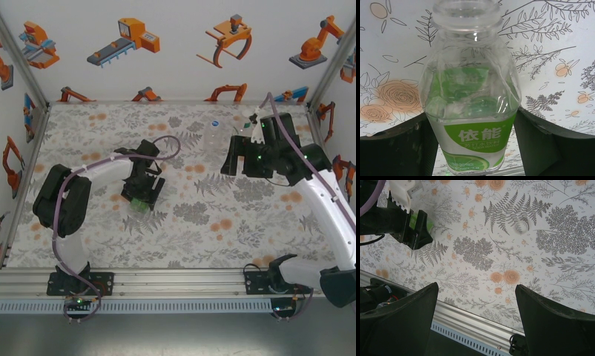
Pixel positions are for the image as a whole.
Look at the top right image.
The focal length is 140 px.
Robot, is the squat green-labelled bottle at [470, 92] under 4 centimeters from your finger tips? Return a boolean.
False
